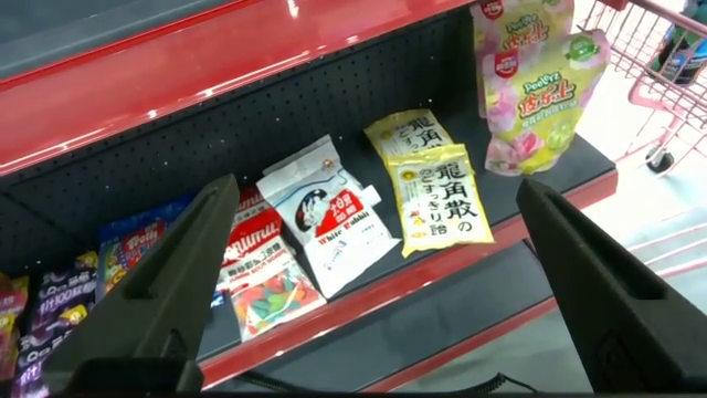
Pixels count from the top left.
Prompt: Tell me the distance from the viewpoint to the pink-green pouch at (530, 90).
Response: 50.1 centimeters

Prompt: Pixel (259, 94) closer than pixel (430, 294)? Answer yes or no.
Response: Yes

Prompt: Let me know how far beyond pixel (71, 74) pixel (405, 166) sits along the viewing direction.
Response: 43.5 centimeters

